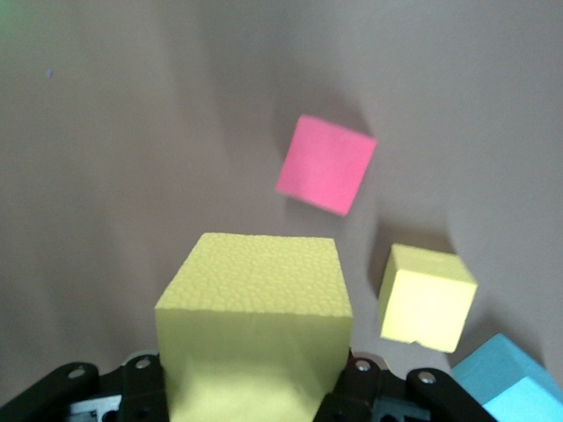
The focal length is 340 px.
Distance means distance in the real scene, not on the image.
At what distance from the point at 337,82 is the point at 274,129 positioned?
0.069 meters

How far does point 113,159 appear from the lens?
356 millimetres

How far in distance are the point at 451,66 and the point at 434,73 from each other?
0.045 ft

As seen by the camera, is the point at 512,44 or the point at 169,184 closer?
the point at 512,44

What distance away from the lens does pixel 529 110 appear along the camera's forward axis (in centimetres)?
26.7

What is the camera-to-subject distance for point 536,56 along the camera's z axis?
25.7cm

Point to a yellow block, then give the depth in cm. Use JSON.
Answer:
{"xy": [256, 331], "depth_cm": 10.5}

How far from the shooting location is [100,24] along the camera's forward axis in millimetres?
323

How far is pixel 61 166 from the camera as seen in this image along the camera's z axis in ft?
1.221

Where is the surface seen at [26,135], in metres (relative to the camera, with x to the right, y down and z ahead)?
(-0.283, -0.087, 0.371)

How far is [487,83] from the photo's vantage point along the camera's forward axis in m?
0.268

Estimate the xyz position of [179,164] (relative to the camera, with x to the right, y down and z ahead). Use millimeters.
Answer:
(-105, -50, 342)

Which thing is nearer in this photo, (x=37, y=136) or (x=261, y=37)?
(x=261, y=37)

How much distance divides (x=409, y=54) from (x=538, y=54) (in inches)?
3.68

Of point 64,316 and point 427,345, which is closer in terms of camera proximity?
point 427,345

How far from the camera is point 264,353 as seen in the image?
107 mm

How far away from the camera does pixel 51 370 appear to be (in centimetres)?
45.7

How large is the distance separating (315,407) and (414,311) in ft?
0.591
